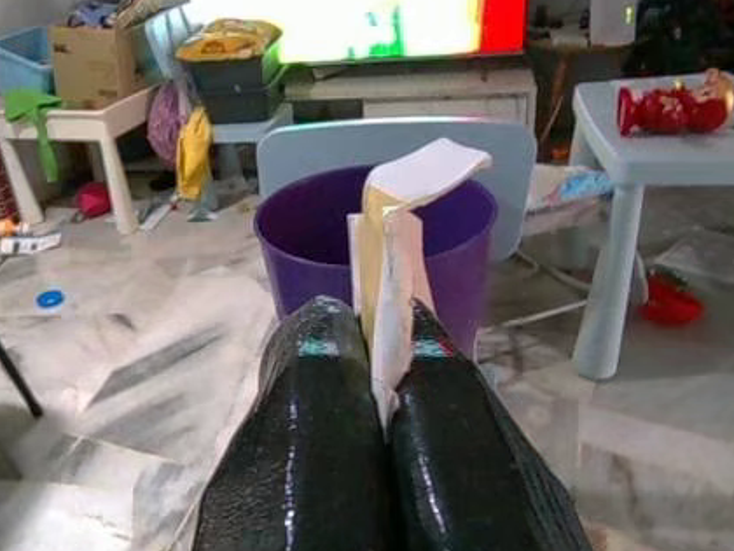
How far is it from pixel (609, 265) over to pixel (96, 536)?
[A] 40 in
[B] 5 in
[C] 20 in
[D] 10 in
[A]
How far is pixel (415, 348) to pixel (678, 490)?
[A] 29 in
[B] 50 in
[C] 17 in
[B]
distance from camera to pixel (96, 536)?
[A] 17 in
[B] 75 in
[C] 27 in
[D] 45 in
[D]
